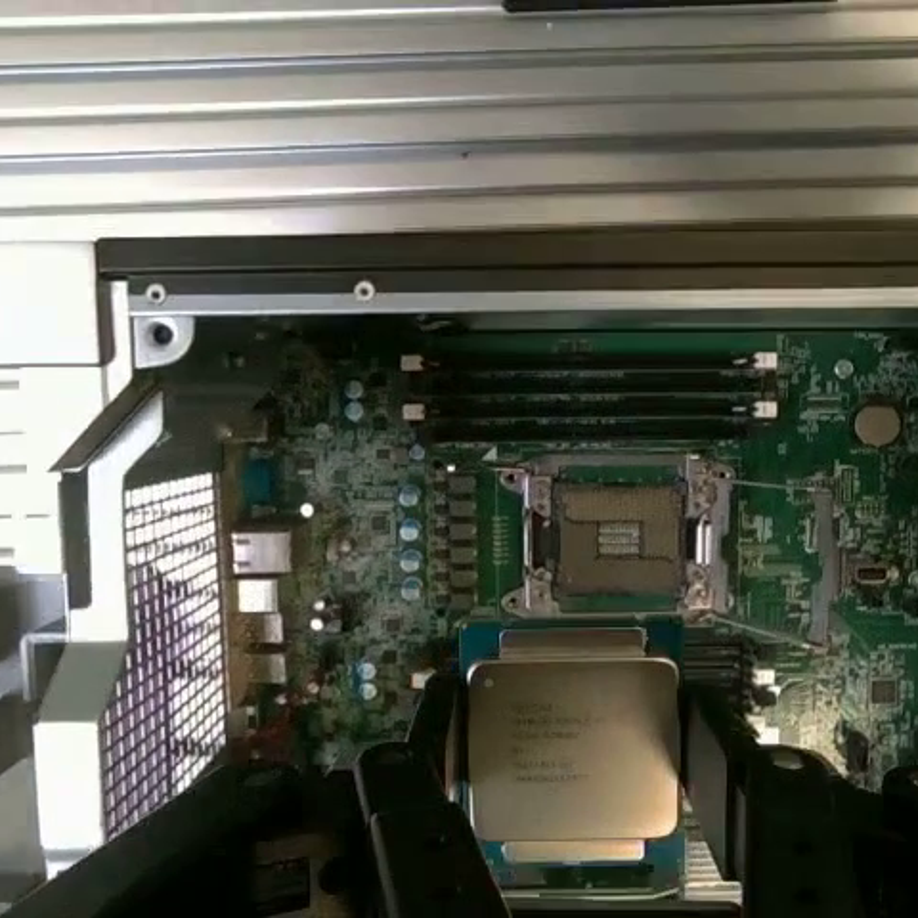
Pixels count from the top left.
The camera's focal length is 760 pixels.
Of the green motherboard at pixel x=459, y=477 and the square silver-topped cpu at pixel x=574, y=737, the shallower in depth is the square silver-topped cpu.
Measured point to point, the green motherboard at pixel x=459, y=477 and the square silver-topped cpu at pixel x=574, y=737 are 20.3 centimeters apart.
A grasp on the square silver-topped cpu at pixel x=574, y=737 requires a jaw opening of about 3.7 centimeters.
